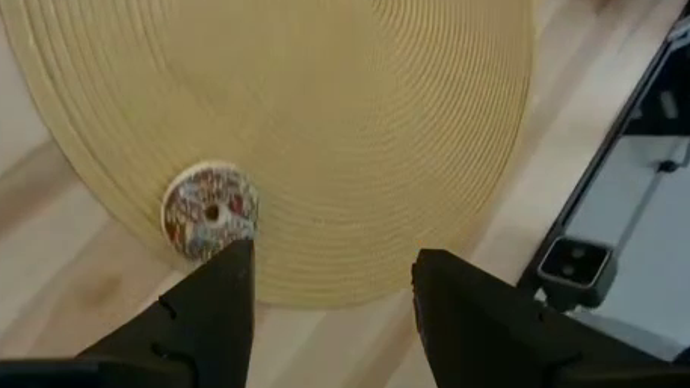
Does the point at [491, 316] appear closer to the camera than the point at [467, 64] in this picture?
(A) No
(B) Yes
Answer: (B) Yes
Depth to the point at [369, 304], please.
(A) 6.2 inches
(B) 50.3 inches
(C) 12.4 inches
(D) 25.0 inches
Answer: (C) 12.4 inches
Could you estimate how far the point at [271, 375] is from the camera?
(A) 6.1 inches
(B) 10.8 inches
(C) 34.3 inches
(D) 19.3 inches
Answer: (B) 10.8 inches
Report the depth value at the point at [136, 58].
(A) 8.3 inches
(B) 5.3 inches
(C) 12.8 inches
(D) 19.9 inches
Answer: (A) 8.3 inches
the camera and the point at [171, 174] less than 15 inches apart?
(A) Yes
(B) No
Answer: (A) Yes
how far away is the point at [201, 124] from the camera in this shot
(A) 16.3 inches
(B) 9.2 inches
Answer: (B) 9.2 inches
